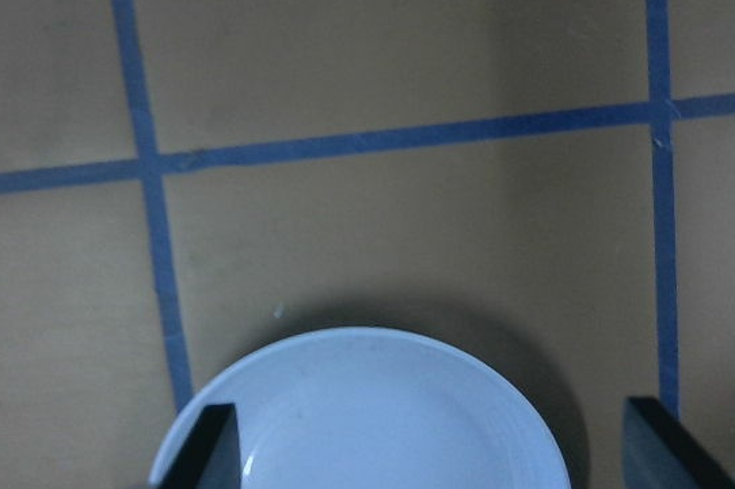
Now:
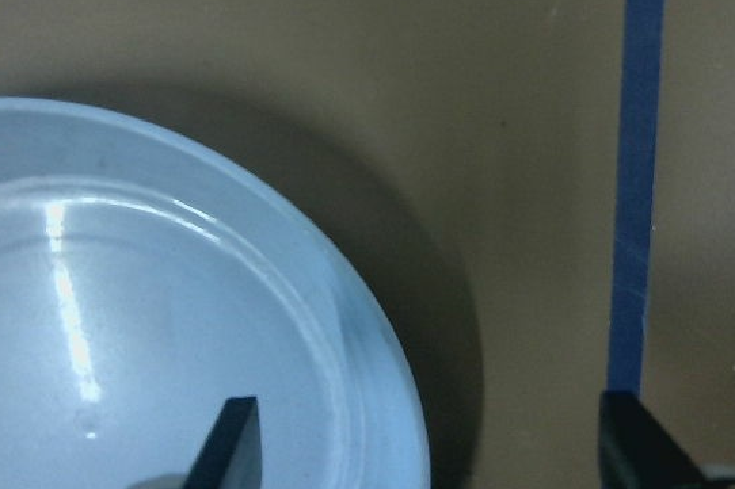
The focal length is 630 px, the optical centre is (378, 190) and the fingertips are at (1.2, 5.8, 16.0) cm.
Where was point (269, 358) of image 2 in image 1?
[467, 448]
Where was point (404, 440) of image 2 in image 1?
[553, 484]
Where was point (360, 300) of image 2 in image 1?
[527, 414]
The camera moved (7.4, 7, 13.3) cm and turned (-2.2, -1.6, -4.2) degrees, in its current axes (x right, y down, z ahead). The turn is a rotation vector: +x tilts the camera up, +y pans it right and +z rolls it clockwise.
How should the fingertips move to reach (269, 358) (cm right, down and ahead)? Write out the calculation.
Match in image 1: (467, 448)
Lens distortion: small
Without the rotation = (467, 448) rotated by (2.2, 1.6, 4.2) degrees = (465, 427)
Disparity in x = 465 − 269 = 196 px
Pixels from centre = 465 − 378 = 87 px
Depth = (focal length × move right − pixels from centre × move ahead) ÷ disparity = (630 × 7.4 − 87 × 13.3) ÷ 196 = (4662 − 1157.1) ÷ 196 = 3504.9 ÷ 196 = 17.9 cm
Right of the camera = (x − centre x) × depth ÷ focal length = (269 − 378) × 17.9 ÷ 630 = -3.1 cm
Down from the camera = (y − centre y) × depth ÷ focal length = (358 − 190) × 17.9 ÷ 630 = 4.8 cm
Offset = (right, down, depth) − fingertips = (-3.1, 4.8, 17.9) − (1.2, 5.8, 16.0) = (-4.3, -1.0, 1.9) cm
Between the fingers? no
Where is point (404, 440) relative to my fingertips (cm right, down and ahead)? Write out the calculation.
Match in image 1: (553, 484)
Lens distortion: small
Without the rotation = (553, 484) rotated by (2.2, 1.6, 4.2) degrees = (548, 470)
Disparity in x = 548 − 404 = 144 px
Pixels from centre = 548 − 378 = 170 px
Depth = (focal length × move right − pixels from centre × move ahead) ÷ disparity = (630 × 7.4 − 170 × 13.3) ÷ 144 = (4662 − 2261) ÷ 144 = 2401 ÷ 144 = 16.7 cm
Right of the camera = (x − centre x) × depth ÷ focal length = (404 − 378) × 16.7 ÷ 630 = 0.7 cm
Down from the camera = (y − centre y) × depth ÷ focal length = (440 − 190) × 16.7 ÷ 630 = 6.6 cm
Offset = (right, down, depth) − fingertips = (0.7, 6.6, 16.7) − (1.2, 5.8, 16.0) = (-0.5, 0.8, 0.7) cm
Between the fingers? maybe
